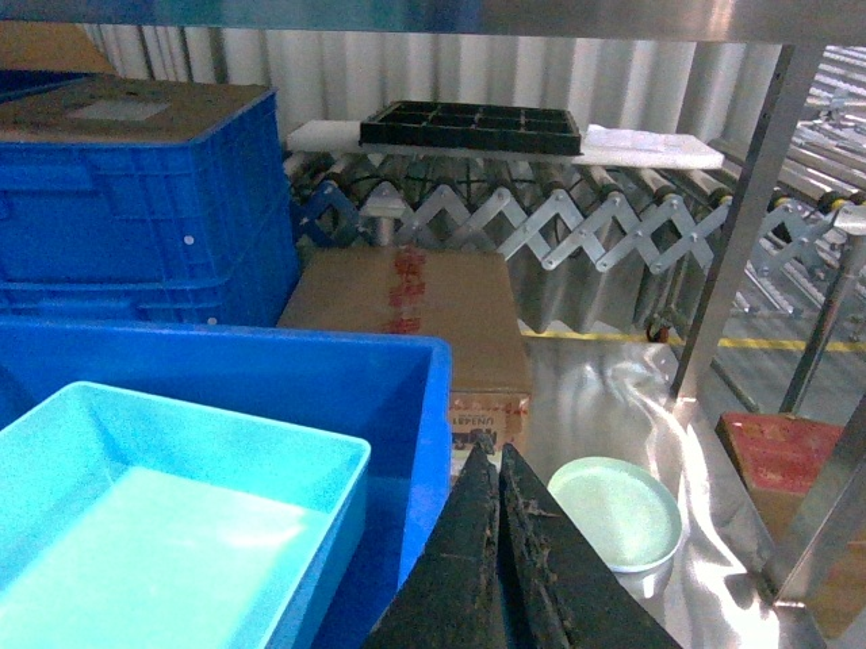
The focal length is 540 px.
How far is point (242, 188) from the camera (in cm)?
72.7
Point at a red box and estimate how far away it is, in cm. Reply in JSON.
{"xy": [785, 459], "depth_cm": 95.6}
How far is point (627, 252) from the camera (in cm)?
110.1
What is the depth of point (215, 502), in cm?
53.8
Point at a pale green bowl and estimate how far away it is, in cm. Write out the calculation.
Location: (617, 513)
Edges: (582, 458), (664, 561)
Span in the image = sqrt((664 - 582)^2 + (561 - 458)^2) = 132 px
True span ≈ 18.1 cm
Depth = focal length * true span / span in the image = 540 * 18.1 / 132 = 74.0 cm
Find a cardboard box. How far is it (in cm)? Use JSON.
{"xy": [413, 318], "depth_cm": 87.2}
